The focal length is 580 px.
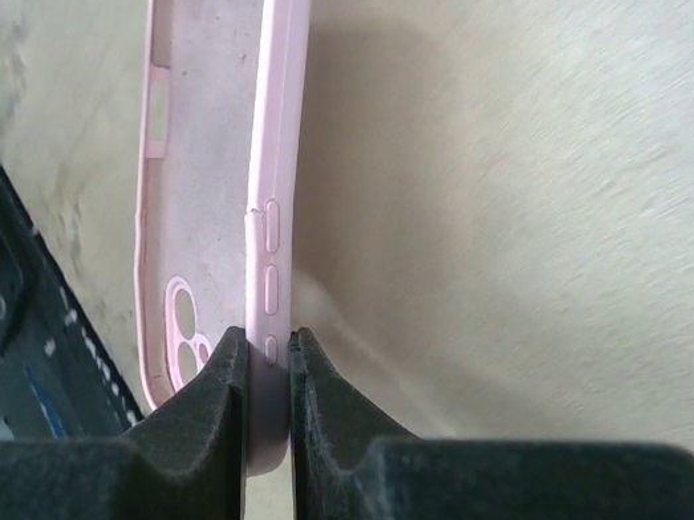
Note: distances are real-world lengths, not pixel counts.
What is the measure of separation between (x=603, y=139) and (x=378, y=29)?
74 mm

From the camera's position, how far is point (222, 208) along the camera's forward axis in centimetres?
15.9

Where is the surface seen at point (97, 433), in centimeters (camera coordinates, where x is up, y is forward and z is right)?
(-8.7, 27.5, -12.6)

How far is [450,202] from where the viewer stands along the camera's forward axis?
6.53 inches

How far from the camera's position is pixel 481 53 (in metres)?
0.160

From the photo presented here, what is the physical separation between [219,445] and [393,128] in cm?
12.3

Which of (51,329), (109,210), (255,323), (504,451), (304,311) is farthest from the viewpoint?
(51,329)

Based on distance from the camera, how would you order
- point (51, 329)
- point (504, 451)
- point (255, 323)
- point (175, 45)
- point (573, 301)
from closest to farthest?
point (504, 451) < point (255, 323) < point (573, 301) < point (175, 45) < point (51, 329)

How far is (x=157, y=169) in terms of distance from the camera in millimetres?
184

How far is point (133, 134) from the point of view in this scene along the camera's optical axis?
0.258m

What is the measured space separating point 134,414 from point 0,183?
0.188 meters

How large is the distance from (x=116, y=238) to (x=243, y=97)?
0.488 feet

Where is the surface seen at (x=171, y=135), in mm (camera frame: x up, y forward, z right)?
(39, 177, -55)

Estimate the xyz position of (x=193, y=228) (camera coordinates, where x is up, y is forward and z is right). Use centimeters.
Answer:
(0.9, 17.1, -4.7)

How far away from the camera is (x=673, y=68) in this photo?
0.443 ft

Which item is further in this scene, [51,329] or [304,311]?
[51,329]

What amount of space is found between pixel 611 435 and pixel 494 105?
0.286ft

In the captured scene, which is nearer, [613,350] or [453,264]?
[613,350]

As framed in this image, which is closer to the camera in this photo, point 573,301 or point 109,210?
point 573,301

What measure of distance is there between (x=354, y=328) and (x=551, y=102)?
85 mm

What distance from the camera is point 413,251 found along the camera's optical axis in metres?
0.173

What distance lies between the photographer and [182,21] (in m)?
0.171

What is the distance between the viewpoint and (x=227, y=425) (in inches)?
3.42
